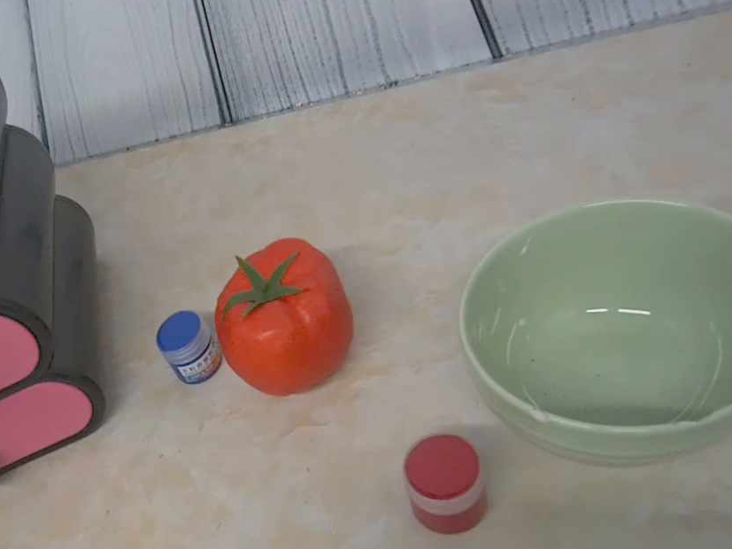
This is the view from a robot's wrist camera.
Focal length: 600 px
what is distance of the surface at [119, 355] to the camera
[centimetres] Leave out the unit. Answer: 39.7
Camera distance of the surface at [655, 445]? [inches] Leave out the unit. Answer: 9.5
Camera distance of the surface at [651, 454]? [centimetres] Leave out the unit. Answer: 24.5
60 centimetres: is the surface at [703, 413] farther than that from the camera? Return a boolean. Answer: false
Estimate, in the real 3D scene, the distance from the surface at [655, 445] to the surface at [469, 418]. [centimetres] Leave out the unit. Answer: 9.1
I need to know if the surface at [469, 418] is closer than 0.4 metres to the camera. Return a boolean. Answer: true
